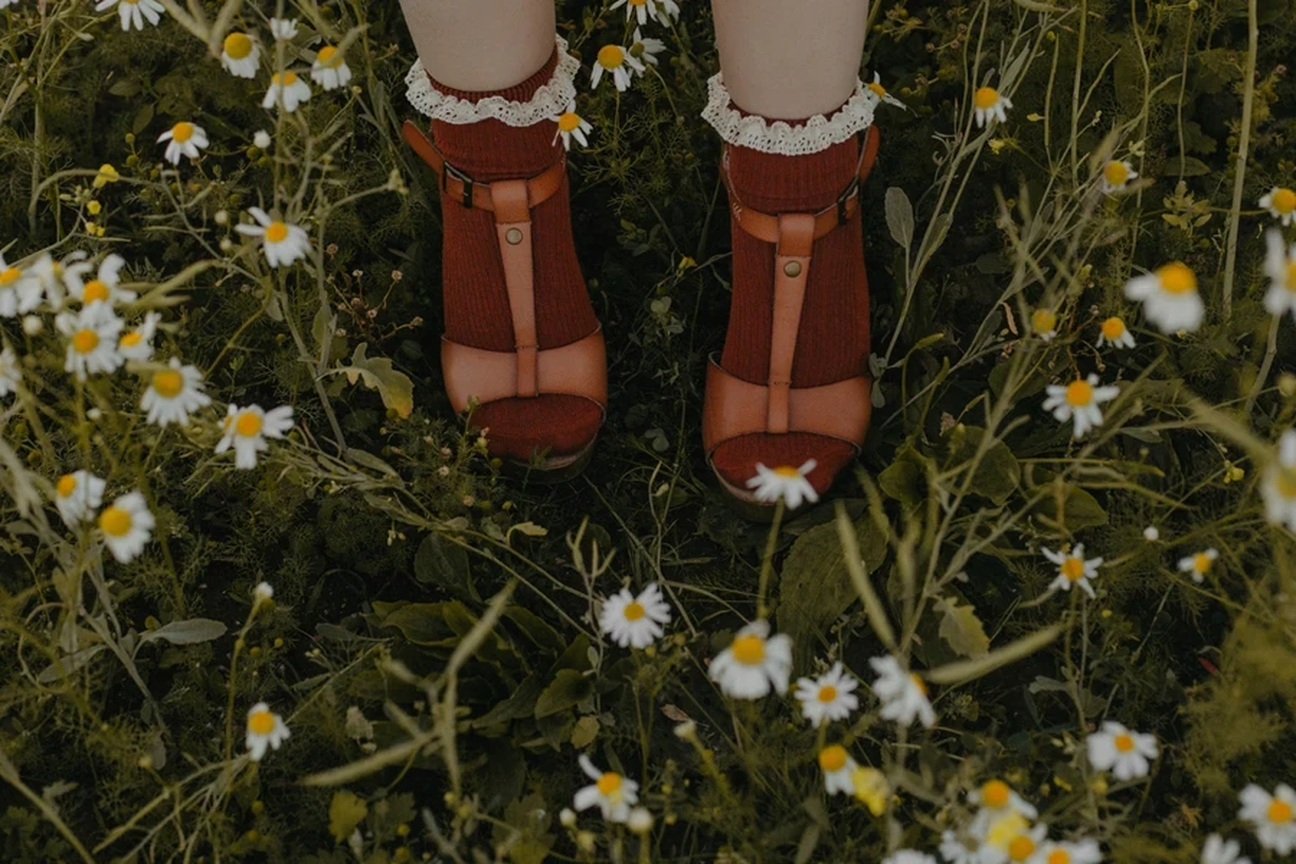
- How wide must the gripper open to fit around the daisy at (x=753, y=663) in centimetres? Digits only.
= 3.6
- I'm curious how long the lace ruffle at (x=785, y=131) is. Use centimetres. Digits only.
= 8.8
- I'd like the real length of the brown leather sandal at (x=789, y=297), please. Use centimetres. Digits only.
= 22.8
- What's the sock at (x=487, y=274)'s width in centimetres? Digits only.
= 7.7
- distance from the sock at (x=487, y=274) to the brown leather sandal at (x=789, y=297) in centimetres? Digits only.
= 17.1
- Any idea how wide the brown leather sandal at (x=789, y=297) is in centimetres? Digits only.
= 9.0
